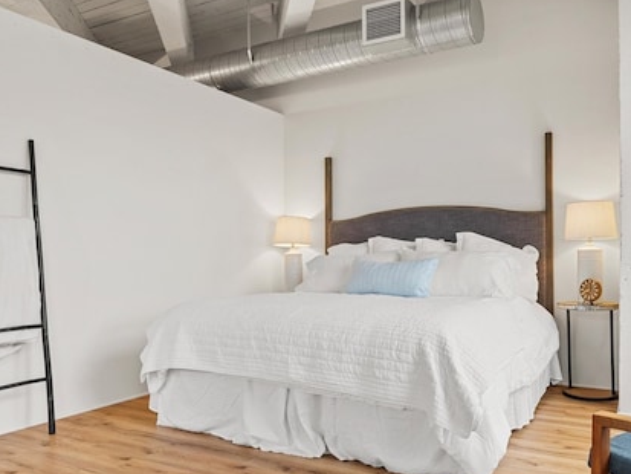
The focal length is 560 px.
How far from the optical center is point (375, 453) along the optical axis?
8.40 feet

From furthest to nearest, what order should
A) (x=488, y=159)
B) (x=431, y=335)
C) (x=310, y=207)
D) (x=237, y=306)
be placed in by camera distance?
(x=310, y=207) → (x=488, y=159) → (x=237, y=306) → (x=431, y=335)

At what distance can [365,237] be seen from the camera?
5.05 m

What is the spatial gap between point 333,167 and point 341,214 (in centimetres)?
46

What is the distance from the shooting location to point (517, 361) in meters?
2.86

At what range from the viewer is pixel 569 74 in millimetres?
4149

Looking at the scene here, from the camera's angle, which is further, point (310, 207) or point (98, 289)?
point (310, 207)

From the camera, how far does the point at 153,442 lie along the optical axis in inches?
121

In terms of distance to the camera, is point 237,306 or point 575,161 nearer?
point 237,306

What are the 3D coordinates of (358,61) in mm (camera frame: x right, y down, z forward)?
(363, -1442, 4689)

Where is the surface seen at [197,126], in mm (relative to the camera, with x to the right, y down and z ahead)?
(-959, -914, 4838)

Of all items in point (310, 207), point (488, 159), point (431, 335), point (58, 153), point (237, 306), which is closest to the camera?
point (431, 335)

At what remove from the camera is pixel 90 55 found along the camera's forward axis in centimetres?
404

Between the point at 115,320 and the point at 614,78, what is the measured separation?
397 centimetres

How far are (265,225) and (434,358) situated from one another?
3401mm

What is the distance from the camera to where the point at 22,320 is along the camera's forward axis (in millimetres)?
3440

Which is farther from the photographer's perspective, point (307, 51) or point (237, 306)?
point (307, 51)

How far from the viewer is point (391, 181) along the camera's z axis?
16.5 ft

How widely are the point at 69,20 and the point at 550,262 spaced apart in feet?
14.6

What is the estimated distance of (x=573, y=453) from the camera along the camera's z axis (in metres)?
2.60

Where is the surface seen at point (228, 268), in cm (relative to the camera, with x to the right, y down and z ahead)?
(-75, 28, 507)

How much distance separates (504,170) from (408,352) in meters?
2.54

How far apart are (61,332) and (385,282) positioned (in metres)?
2.10
